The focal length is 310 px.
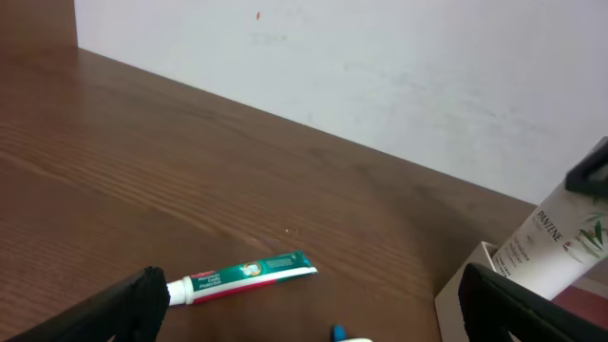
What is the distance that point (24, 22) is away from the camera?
1.664 ft

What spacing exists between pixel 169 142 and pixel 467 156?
52.6 centimetres

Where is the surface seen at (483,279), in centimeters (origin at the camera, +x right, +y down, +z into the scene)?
(4.5, 2.7, 7.7)

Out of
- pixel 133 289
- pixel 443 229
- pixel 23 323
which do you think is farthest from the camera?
pixel 443 229

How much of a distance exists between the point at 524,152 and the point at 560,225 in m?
0.421

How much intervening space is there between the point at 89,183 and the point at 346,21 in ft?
1.422

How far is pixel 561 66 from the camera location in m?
0.489

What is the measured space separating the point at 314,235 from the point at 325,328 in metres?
0.113

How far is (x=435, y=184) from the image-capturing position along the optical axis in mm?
567

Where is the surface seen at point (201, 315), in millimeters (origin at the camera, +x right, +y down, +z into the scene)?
(-84, 116, 247)

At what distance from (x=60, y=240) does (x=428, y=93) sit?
548 mm

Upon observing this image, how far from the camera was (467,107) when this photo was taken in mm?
543

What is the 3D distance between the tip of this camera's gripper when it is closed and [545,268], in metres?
0.221

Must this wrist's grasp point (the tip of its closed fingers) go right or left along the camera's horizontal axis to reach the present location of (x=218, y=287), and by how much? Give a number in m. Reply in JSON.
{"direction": "left", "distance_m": 0.072}

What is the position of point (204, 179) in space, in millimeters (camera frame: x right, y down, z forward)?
(-129, 9, 390)

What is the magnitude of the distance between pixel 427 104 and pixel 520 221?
0.869ft

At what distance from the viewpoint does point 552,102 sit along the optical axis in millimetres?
516

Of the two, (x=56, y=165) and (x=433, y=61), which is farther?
(x=433, y=61)

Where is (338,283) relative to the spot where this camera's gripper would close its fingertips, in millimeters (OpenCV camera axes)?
(34, 80, 219)

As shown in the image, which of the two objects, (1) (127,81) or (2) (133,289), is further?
(1) (127,81)

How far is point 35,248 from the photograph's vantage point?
25.2 cm

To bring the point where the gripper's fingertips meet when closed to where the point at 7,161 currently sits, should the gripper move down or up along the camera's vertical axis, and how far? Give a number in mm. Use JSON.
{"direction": "up", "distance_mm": 44}

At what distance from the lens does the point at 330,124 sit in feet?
1.976

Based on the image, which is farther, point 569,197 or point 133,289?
point 569,197

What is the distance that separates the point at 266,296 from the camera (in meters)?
0.278

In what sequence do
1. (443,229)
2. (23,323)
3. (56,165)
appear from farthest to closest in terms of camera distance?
(443,229)
(56,165)
(23,323)

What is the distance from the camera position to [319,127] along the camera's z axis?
60.9cm
